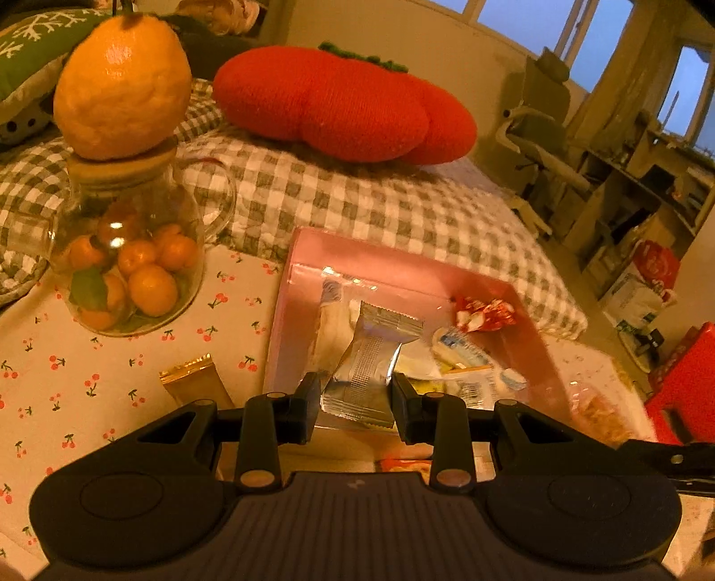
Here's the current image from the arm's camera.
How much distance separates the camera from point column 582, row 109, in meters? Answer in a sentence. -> Point column 582, row 109 has a depth from the camera of 1.604 meters.
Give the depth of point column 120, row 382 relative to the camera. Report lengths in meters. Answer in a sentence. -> The range from the camera to point column 120, row 382 is 0.185 meters.
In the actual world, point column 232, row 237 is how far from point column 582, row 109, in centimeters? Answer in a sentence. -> distance from point column 232, row 237 to point column 582, row 109 is roughly 249.1 centimeters
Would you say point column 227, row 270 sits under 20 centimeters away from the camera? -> No.
